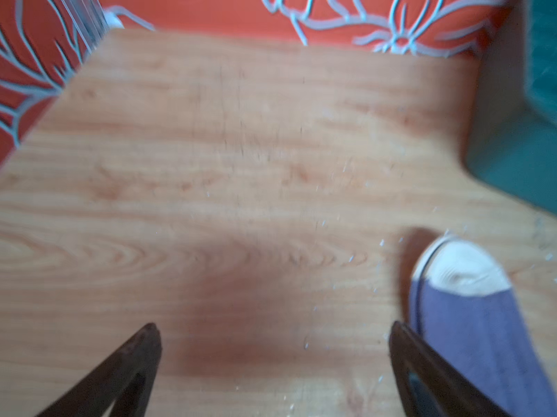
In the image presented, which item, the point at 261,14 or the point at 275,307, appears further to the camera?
the point at 261,14

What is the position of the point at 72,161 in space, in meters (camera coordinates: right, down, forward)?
(-0.209, -0.045, 0.231)

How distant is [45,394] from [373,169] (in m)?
0.309

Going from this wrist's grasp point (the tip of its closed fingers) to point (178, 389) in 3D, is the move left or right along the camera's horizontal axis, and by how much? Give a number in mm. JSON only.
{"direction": "left", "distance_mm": 62}

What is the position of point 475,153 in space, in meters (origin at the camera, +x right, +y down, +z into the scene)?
(0.207, -0.054, 0.250)

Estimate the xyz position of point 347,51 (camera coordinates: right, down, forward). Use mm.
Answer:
(108, -231, 362)

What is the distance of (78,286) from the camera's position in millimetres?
177

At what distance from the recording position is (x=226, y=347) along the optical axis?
166mm

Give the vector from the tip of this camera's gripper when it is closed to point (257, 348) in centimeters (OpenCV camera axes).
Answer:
(-1.2, 4.4, 7.2)

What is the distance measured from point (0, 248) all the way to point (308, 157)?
0.281 m

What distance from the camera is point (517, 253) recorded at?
21.9cm

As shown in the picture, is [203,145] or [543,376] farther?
[203,145]

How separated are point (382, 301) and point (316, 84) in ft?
0.862

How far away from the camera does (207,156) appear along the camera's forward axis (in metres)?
0.245

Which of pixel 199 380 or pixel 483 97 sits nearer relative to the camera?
pixel 199 380

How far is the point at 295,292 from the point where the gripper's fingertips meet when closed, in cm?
9.4

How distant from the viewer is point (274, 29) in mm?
376

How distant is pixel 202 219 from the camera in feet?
0.691

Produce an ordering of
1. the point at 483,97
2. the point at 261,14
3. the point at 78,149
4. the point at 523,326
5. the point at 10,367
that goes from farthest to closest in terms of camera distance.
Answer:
1. the point at 261,14
2. the point at 483,97
3. the point at 78,149
4. the point at 523,326
5. the point at 10,367

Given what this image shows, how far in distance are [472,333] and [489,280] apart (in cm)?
4.4

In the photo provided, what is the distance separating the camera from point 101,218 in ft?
0.670

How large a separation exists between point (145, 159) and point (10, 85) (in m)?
0.212

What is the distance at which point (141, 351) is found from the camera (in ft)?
0.272

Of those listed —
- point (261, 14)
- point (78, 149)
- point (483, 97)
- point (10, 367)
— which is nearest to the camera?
point (10, 367)

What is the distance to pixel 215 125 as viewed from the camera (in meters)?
0.268

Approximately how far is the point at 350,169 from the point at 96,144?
0.893 feet

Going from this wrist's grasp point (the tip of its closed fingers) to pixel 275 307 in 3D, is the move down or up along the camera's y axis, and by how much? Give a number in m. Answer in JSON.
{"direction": "down", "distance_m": 0.023}
